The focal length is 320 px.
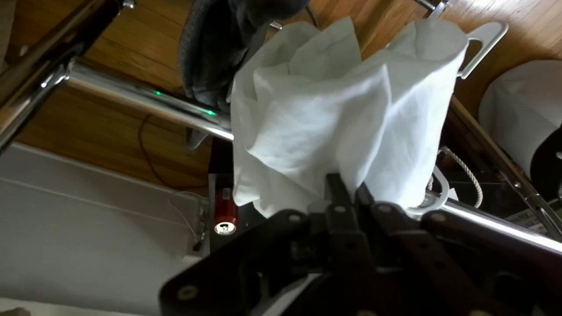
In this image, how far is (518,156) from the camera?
1124 millimetres

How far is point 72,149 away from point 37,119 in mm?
163

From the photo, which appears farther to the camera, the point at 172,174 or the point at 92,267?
the point at 172,174

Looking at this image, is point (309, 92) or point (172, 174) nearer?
point (309, 92)

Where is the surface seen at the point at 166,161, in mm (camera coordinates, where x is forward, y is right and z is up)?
(1363, -493, -10)

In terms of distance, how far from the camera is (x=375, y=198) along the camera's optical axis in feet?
0.52

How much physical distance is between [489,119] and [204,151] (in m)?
1.14

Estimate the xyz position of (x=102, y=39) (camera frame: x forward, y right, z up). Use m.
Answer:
(1.013, -0.565, 0.377)

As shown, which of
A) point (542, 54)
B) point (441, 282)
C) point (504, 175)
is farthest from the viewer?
point (542, 54)

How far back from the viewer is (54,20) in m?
0.96

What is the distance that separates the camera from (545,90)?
1.05m

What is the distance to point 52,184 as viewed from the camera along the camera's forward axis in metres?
1.20

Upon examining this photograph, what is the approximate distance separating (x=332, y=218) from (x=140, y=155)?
1353mm

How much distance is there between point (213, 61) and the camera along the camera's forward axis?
0.34 meters

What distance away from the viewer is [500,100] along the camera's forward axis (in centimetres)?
117.9

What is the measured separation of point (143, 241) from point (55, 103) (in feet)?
1.93

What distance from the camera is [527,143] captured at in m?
1.08
